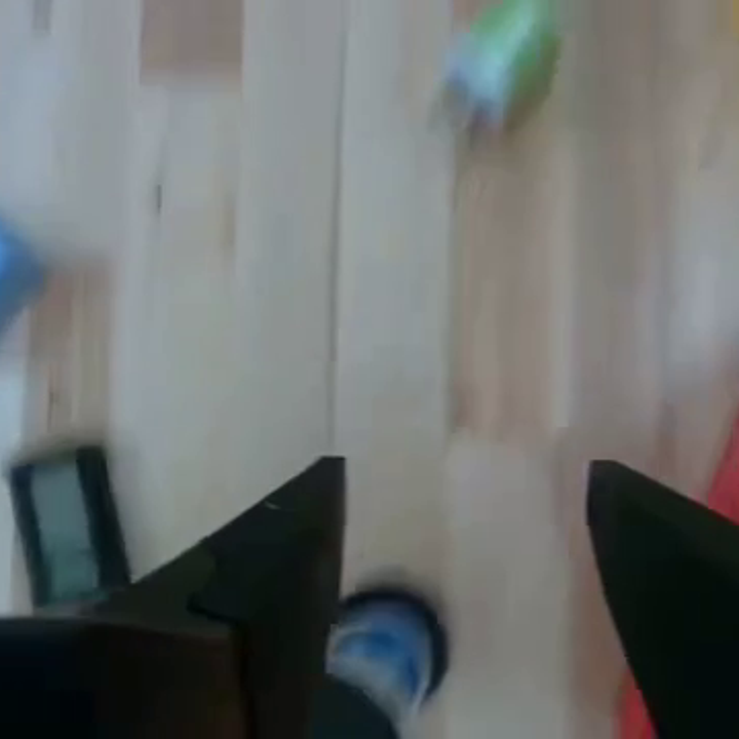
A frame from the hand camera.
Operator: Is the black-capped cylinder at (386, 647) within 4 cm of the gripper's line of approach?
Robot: No.
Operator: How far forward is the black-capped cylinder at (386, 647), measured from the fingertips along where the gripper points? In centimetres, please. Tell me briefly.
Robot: 7.3 cm forward.
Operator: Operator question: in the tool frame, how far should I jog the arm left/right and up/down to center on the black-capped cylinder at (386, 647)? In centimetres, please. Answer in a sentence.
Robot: The gripper should go 1.7 cm left and 10.1 cm down.
